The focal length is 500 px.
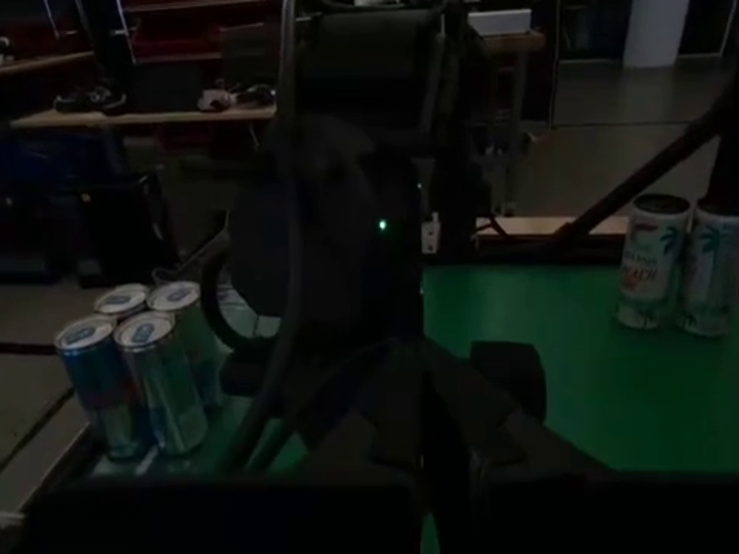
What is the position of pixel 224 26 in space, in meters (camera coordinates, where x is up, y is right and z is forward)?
(1.593, -0.927, 3.164)

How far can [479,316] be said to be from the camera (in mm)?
652

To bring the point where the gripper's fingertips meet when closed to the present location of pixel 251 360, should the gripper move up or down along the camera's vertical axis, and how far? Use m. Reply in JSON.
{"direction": "down", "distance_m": 0.030}

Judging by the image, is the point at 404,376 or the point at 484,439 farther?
the point at 404,376

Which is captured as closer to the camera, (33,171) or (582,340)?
(582,340)

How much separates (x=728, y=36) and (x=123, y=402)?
20.589ft

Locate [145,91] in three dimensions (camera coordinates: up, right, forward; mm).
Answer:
(955, -1154, 2552)

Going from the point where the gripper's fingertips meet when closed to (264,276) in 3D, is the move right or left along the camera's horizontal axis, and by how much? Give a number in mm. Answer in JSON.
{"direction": "left", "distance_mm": 50}

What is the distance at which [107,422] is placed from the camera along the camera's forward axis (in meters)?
0.46

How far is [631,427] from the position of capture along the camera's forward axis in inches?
18.81

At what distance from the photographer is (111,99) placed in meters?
2.67

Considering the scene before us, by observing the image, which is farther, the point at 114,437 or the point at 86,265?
the point at 86,265

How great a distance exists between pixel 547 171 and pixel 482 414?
134.76 inches

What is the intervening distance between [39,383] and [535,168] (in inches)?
116.68

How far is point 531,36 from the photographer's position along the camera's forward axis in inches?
89.65

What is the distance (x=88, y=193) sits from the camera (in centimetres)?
231.0

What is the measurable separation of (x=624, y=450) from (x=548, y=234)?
41.1 centimetres

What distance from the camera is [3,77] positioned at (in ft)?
9.24

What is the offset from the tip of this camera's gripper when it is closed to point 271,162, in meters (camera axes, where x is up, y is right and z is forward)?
(0.062, -0.045, 0.073)

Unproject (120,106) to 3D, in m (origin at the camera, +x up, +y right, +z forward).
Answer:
(0.894, -1.307, 2.601)

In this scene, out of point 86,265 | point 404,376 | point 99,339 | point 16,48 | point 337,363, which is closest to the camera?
point 404,376

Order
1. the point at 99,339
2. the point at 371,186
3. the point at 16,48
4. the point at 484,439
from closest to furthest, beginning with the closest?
the point at 484,439 < the point at 371,186 < the point at 99,339 < the point at 16,48

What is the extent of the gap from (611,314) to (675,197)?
0.532 feet

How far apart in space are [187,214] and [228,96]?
0.88m

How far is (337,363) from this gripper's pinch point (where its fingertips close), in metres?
0.11

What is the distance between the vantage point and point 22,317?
224.0cm

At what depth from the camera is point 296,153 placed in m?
0.18
